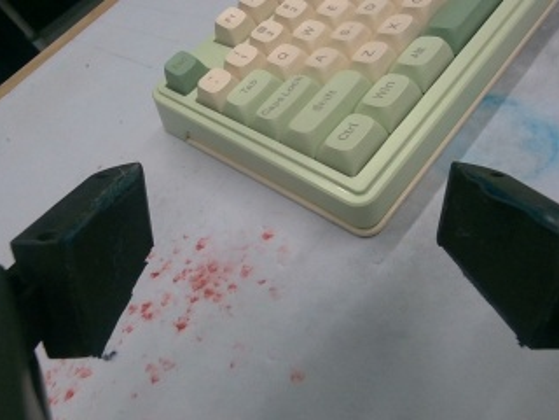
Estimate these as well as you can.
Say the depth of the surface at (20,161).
Approx. 0.270 metres.

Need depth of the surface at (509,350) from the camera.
Approx. 0.110 metres.

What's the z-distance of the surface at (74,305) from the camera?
Approx. 0.069 metres.

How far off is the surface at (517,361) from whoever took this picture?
Approx. 0.108 metres.

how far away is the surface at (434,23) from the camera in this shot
Approx. 0.156 metres.

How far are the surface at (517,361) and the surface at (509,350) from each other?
Approx. 0.003 metres.

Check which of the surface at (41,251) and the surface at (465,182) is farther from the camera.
The surface at (465,182).

